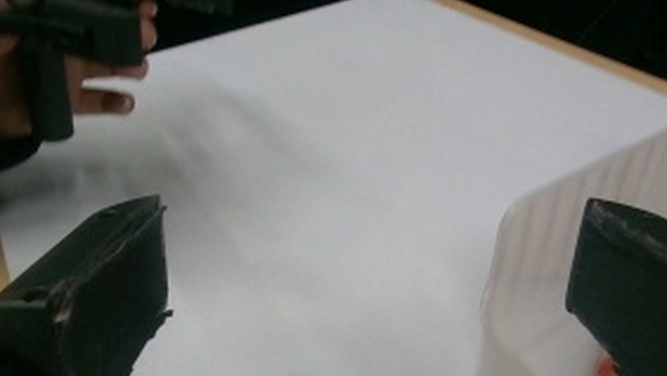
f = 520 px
Prompt: Between point (225, 214) and point (117, 360), which is at greater depth?
Response: Point (225, 214), I'd say.

Prompt: What's the straight distance from point (296, 173) over to point (225, 214), in metres?
Response: I get 0.062 metres.

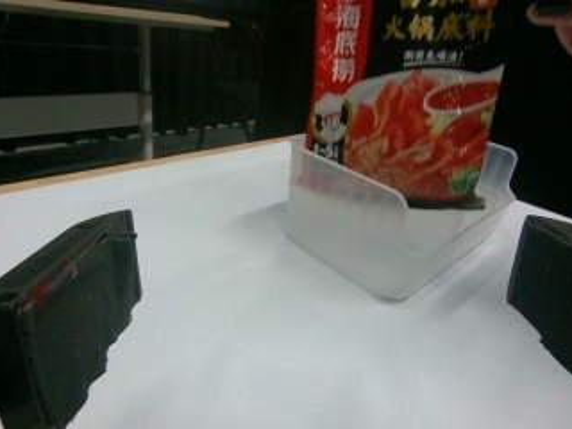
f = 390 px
Prompt: Between point (206, 34) and the pouch seen at (408, 115), which is at greater depth?
Response: Point (206, 34), I'd say.

Prompt: What's the straight distance from the bin seen at (356, 236) over to point (426, 47), in metres?
Response: I get 0.149 metres.

